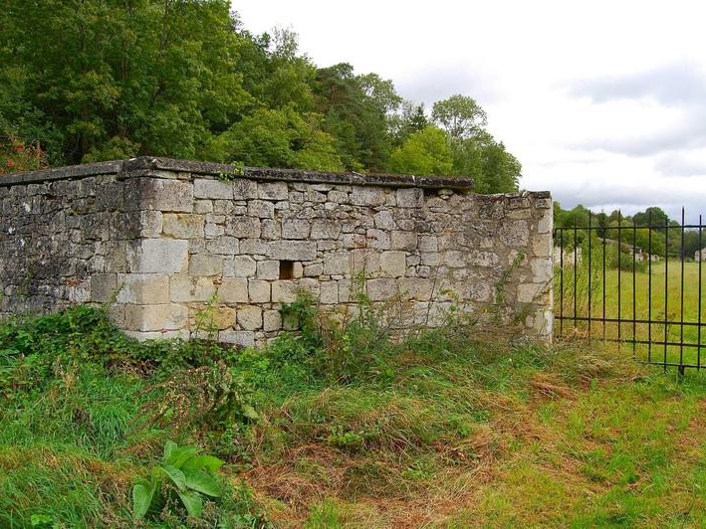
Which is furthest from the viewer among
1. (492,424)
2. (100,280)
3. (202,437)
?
(100,280)

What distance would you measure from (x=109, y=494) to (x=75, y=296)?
3.61m

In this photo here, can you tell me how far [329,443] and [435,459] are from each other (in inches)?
30.7

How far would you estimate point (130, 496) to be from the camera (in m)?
3.55

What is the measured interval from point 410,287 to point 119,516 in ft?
15.3

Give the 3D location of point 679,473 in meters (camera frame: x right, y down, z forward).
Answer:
(2.37, 1.52, 4.62)

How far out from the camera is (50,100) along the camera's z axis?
1825cm

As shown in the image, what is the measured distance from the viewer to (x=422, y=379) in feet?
19.4

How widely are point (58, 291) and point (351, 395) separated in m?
3.57

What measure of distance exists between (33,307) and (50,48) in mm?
13232

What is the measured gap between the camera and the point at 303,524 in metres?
3.72

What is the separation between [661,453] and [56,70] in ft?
60.0

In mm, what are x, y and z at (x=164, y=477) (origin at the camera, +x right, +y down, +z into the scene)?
(-1047, 1188, 3555)

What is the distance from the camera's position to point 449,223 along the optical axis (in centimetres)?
768

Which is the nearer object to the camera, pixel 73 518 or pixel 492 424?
pixel 73 518

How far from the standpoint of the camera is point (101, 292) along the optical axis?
6.39 meters

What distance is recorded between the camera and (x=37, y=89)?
18.1 metres

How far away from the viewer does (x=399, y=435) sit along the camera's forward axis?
4.75 metres

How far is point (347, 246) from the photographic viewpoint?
7.12m

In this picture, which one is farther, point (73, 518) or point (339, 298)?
point (339, 298)

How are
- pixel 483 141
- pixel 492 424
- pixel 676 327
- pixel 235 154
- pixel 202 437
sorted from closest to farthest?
pixel 202 437 → pixel 492 424 → pixel 676 327 → pixel 235 154 → pixel 483 141

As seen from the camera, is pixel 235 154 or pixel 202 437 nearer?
pixel 202 437

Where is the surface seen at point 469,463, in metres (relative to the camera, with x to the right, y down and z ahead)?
(0.85, 1.45, 4.63)
